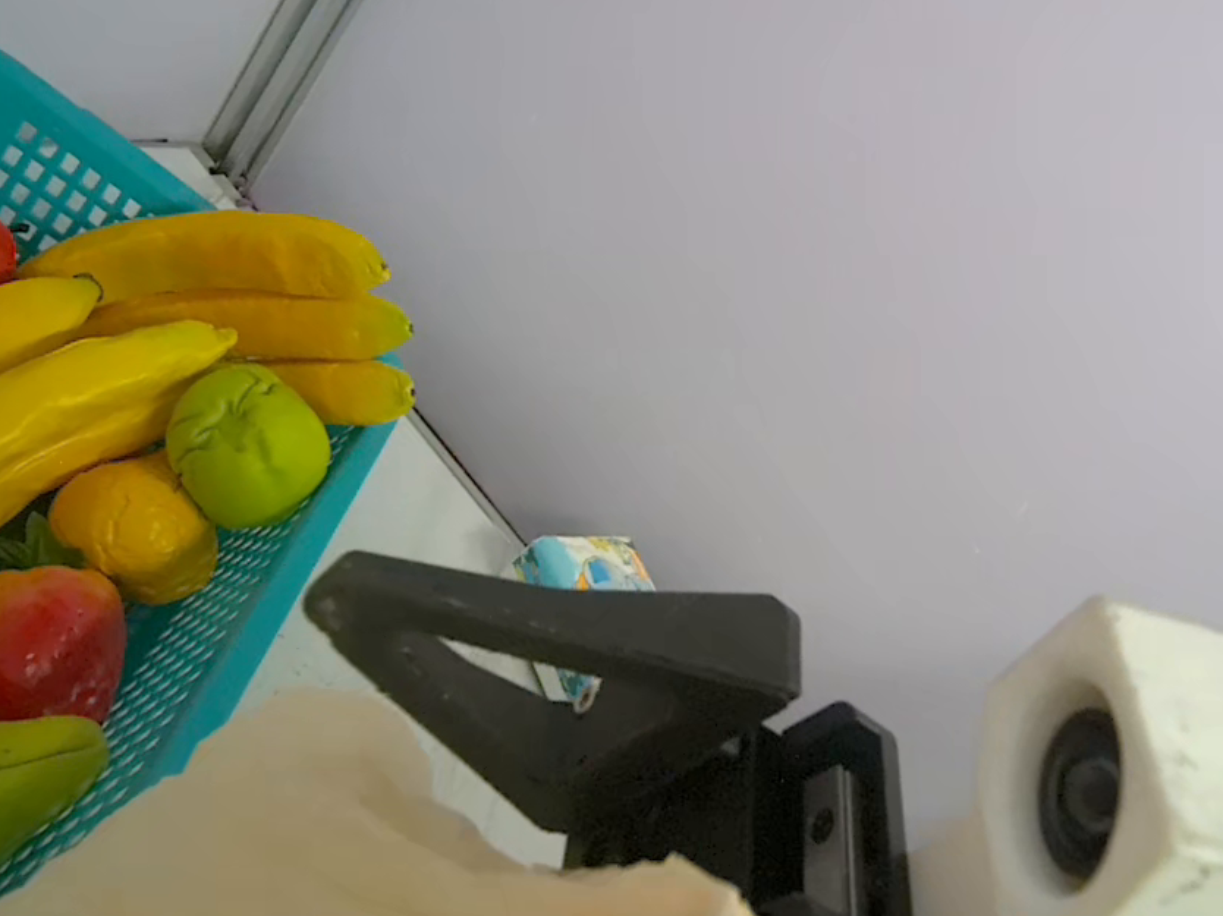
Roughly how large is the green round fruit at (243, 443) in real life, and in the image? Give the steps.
Actual size: about 6.9 cm
Opposite edges: (194, 381), (294, 507)
Size in the image = sqrt((294 - 194)^2 + (507 - 381)^2) = 161 px
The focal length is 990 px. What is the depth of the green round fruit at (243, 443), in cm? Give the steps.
Distance = focal length * actual size / size in the image = 990 * 6.9 / 161 = 42.4 cm
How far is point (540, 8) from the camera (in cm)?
65.7
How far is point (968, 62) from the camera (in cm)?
58.3
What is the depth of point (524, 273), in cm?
71.3
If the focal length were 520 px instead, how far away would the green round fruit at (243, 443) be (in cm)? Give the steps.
Distance = focal length * actual size / size in the image = 520 * 6.9 / 161 = 22.3 cm
